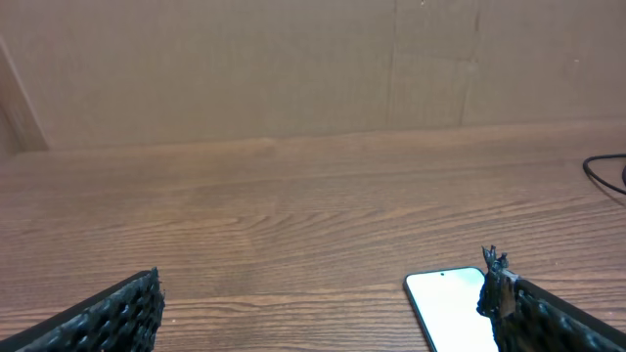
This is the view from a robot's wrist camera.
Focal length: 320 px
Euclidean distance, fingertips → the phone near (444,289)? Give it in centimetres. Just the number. 23.5
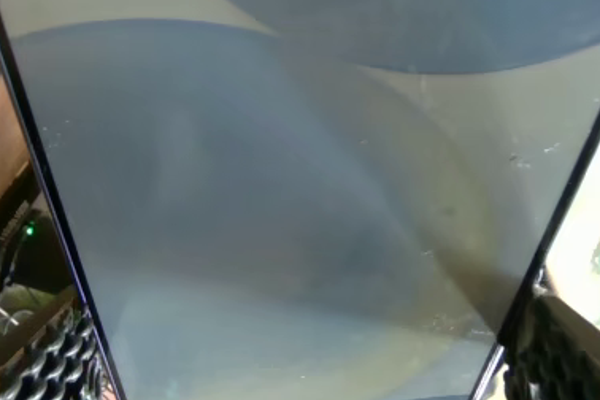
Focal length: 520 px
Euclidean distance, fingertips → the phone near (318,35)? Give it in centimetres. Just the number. 5.6
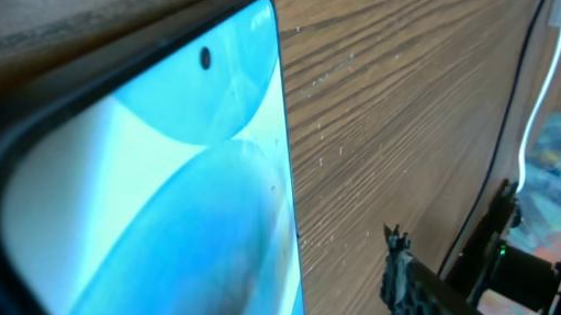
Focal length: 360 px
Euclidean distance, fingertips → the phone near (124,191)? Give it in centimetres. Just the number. 5.1
